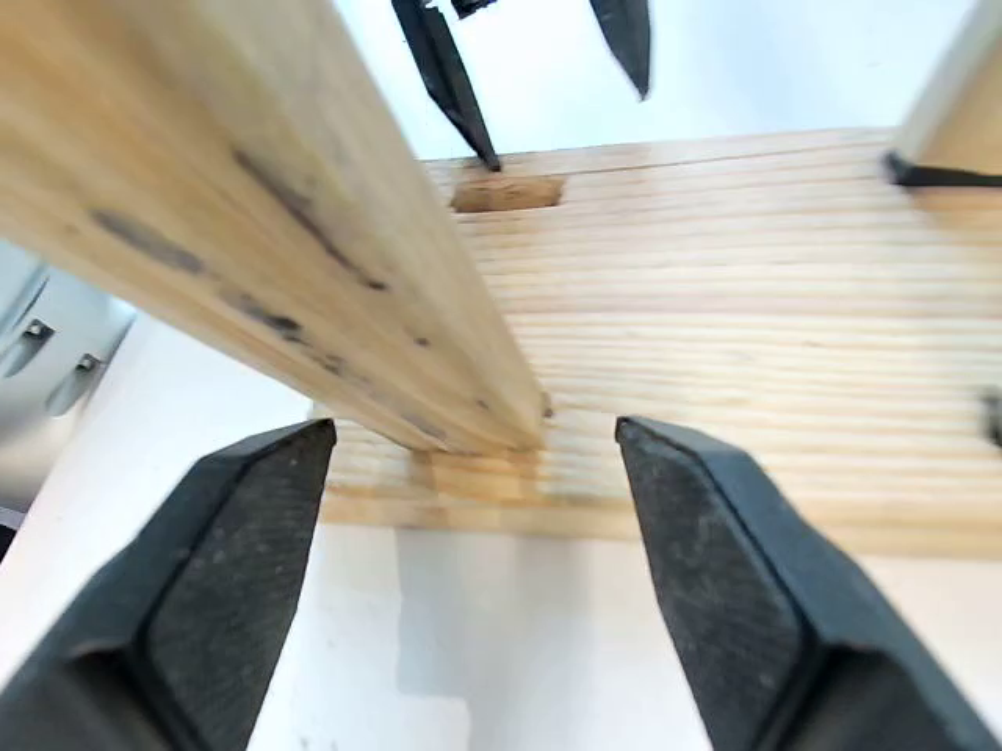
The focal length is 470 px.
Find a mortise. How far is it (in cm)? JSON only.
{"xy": [495, 194], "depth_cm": 18.8}
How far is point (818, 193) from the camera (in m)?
0.149
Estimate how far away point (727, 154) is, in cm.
16.5
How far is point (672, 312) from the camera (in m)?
0.138
